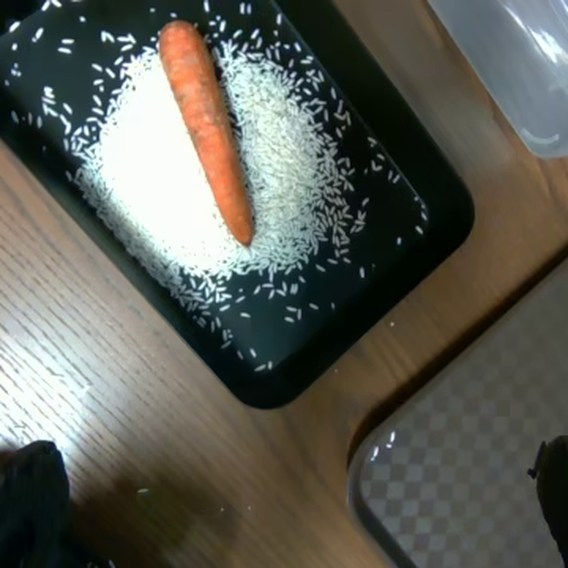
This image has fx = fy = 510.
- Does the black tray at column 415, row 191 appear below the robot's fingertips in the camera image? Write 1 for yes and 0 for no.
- 0
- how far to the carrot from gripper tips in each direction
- Left 0.062 m, up 0.063 m, forward 0.235 m
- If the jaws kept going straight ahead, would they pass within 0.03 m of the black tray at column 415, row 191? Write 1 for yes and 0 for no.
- 0
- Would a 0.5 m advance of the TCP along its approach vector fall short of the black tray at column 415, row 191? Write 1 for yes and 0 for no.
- 0
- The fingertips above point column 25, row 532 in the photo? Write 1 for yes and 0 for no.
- 1
